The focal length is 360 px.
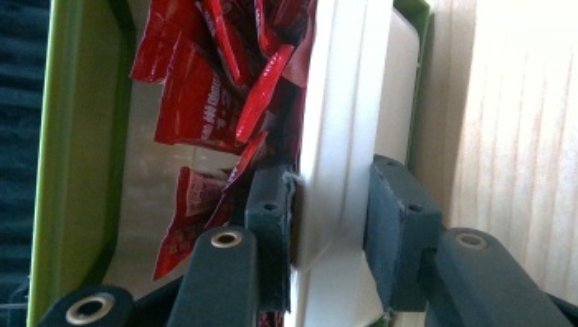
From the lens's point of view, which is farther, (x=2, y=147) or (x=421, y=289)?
(x=2, y=147)

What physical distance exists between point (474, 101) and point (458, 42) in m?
0.025

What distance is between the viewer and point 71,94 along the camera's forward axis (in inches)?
4.31

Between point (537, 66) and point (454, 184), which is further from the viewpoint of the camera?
point (454, 184)

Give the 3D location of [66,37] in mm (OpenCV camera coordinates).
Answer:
(-66, -37, 107)

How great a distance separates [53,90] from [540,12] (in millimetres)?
143

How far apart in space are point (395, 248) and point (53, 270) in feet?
0.336

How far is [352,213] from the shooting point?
91 mm

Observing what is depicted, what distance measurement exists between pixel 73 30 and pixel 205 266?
88mm

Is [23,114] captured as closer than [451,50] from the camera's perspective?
No

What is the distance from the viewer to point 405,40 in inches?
5.34

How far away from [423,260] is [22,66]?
1.943 metres

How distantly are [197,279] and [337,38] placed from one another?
60mm

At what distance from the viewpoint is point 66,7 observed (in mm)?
106

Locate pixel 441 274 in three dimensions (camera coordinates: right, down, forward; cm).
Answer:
(2.9, 2.1, 6.6)

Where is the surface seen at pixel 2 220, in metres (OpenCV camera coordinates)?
(-1.255, 0.250, 1.569)

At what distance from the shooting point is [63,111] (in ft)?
0.355

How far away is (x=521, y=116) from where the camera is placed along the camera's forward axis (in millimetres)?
105

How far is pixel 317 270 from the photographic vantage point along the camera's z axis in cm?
8.8

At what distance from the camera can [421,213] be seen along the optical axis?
2.82 inches

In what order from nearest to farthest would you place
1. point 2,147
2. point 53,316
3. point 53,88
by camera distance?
1. point 53,316
2. point 53,88
3. point 2,147

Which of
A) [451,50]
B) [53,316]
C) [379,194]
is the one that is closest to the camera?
[53,316]

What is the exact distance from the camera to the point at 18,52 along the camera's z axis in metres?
1.558
